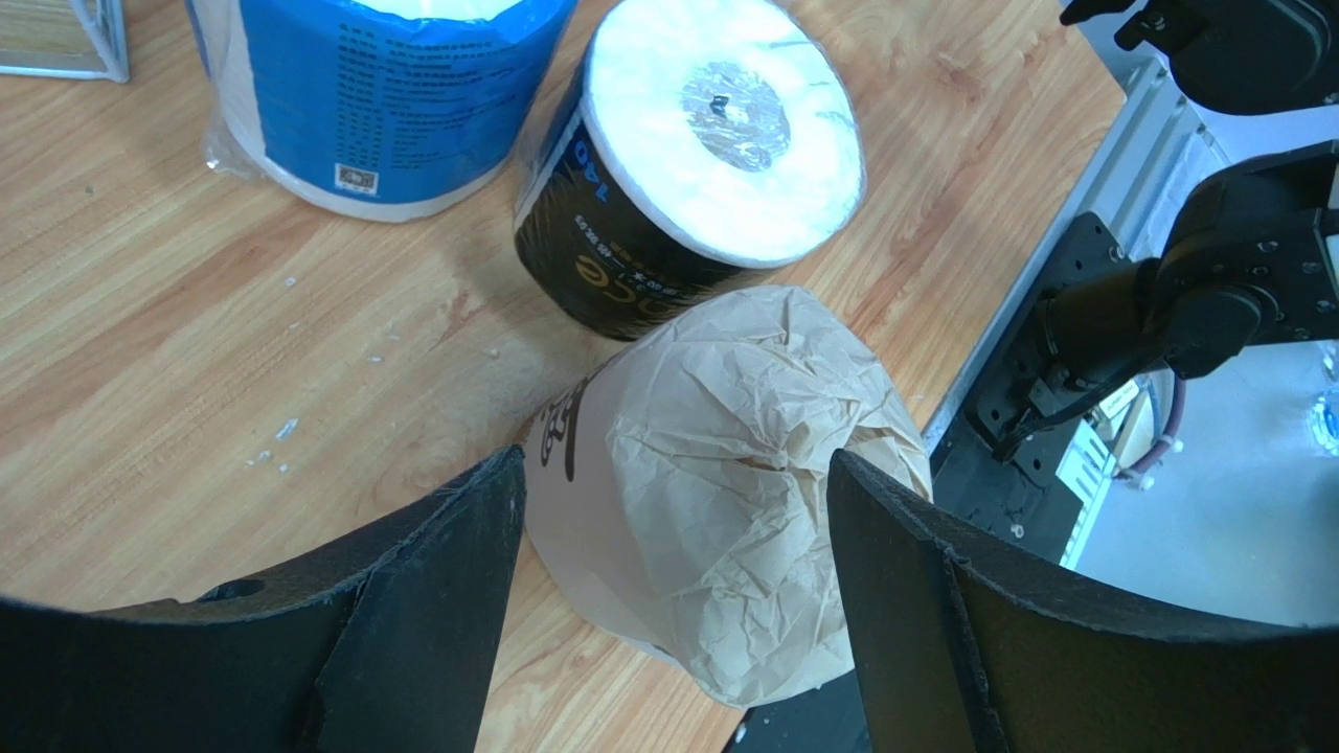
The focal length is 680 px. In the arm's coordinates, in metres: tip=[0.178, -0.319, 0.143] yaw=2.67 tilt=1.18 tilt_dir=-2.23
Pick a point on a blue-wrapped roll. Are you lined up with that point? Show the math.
Blue-wrapped roll: at (377, 95)
Going straight down, the gripper lands at: (639, 479)
Offset right in the picture ≈ -0.072 m
Offset up in the picture ≈ 0.101 m
Picture right, in the arm's axes = (cos(yaw), sin(yaw)) = (cos(2.67), sin(2.67)) = (-0.891, 0.454)
Picture up, in the arm's axes = (-sin(yaw), cos(yaw)) = (-0.454, -0.891)
Move = offset right × picture right + offset up × picture up = -0.072 × (-0.891, 0.454) + 0.101 × (-0.454, -0.891) = (0.018, -0.123) m
Target = tip + move = (0.178, -0.319) + (0.018, -0.123) = (0.196, -0.442) m
Length of the move = √(0.018² + (-0.123)²) = 0.124 m
Lined up (within 0.02 m)? 0.124 ≥ 0.02, so no
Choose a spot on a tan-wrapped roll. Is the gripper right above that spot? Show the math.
Tan-wrapped roll: at (723, 487)
Going straight down, the gripper lands at: (639, 479)
Offset right in the picture ≈ 0.018 m
Offset up in the picture ≈ -0.002 m
Picture right, in the arm's axes = (cos(yaw), sin(yaw)) = (cos(2.67), sin(2.67)) = (-0.891, 0.454)
Picture up, in the arm's axes = (-sin(yaw), cos(yaw)) = (-0.454, -0.891)
Move = offset right × picture right + offset up × picture up = 0.018 × (-0.891, 0.454) + (-0.002) × (-0.454, -0.891) = (-0.015, 0.010) m
Target = tip + move = (0.178, -0.319) + (-0.015, 0.010) = (0.163, -0.309) m
Length of the move = √((-0.015)² + 0.010²) = 0.018 m
Lined up (within 0.02 m)? 0.018 < 0.02, so yes
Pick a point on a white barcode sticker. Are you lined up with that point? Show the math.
White barcode sticker: at (357, 180)
Going straight down, the gripper lands at: (639, 479)
Offset right in the picture ≈ -0.077 m
Offset up in the picture ≈ 0.102 m
Picture right, in the arm's axes = (cos(yaw), sin(yaw)) = (cos(2.67), sin(2.67)) = (-0.891, 0.454)
Picture up, in the arm's axes = (-sin(yaw), cos(yaw)) = (-0.454, -0.891)
Move = offset right × picture right + offset up × picture up = -0.077 × (-0.891, 0.454) + 0.102 × (-0.454, -0.891) = (0.022, -0.126) m
Target = tip + move = (0.178, -0.319) + (0.022, -0.126) = (0.200, -0.445) m
Length of the move = √(0.022² + (-0.126)²) = 0.128 m
Lined up (within 0.02 m)? 0.128 ≥ 0.02, so no
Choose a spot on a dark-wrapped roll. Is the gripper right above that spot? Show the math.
Dark-wrapped roll: at (693, 164)
Going straight down, the gripper lands at: (639, 479)
Offset right in the picture ≈ 0.016 m
Offset up in the picture ≈ 0.096 m
Picture right, in the arm's axes = (cos(yaw), sin(yaw)) = (cos(2.67), sin(2.67)) = (-0.891, 0.454)
Picture up, in the arm's axes = (-sin(yaw), cos(yaw)) = (-0.454, -0.891)
Move = offset right × picture right + offset up × picture up = 0.016 × (-0.891, 0.454) + 0.096 × (-0.454, -0.891) = (-0.058, -0.078) m
Target = tip + move = (0.178, -0.319) + (-0.058, -0.078) = (0.120, -0.397) m
Length of the move = √((-0.058)² + (-0.078)²) = 0.097 m
Lined up (within 0.02 m)? 0.097 ≥ 0.02, so no
